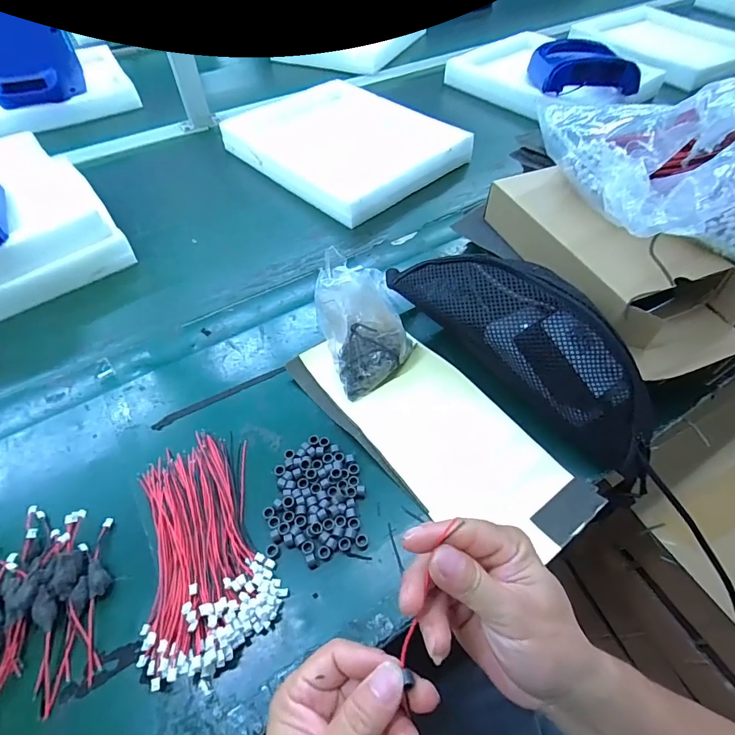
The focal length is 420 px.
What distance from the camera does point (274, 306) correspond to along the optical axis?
52.6 centimetres

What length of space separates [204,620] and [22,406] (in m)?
0.316

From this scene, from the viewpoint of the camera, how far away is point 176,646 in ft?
0.962

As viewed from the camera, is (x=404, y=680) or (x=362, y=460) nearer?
(x=404, y=680)

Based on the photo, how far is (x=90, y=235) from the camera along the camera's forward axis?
1.754 ft

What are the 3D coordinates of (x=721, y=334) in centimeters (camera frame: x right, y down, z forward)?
(35.4, -3.3, 42.1)

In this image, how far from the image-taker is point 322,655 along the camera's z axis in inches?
9.58

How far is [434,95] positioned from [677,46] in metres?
0.531

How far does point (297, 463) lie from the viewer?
15.19 inches

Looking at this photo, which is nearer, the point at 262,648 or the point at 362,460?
the point at 262,648

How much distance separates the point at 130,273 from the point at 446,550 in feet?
1.847

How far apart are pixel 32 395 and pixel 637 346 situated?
0.621m

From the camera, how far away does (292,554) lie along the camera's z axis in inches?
13.51

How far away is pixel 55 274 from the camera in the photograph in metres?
0.531

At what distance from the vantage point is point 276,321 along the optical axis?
51.0 centimetres

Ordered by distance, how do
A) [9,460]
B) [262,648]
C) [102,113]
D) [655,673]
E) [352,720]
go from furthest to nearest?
[102,113] > [655,673] > [9,460] > [262,648] > [352,720]

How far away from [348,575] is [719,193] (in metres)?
0.401

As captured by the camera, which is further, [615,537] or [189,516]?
[615,537]

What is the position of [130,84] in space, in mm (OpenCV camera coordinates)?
(-473, -564, 841)

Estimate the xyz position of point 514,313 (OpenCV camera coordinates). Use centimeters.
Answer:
(14.5, -5.4, 41.5)

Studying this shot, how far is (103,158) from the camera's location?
717 millimetres

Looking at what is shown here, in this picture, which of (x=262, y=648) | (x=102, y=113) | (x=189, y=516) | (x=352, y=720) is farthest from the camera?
(x=102, y=113)

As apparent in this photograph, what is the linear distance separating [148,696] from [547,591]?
274 millimetres
